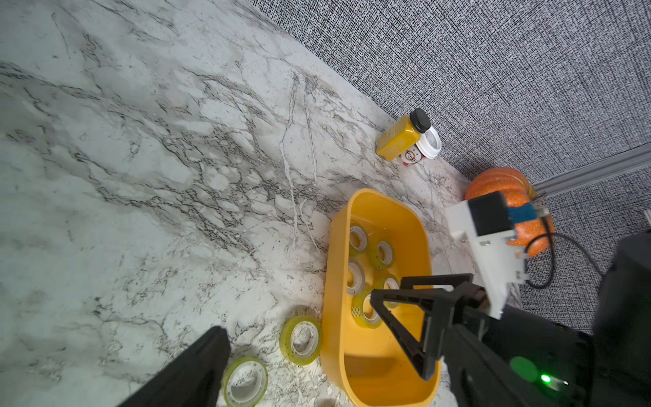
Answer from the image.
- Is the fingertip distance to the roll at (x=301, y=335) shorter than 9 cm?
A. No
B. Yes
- A.
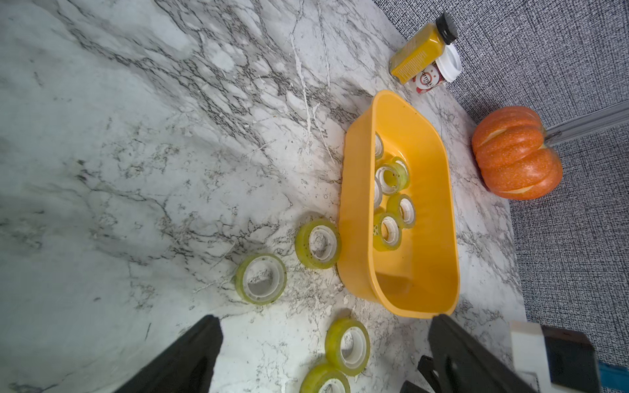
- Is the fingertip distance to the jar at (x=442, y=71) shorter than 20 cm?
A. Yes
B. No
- B.
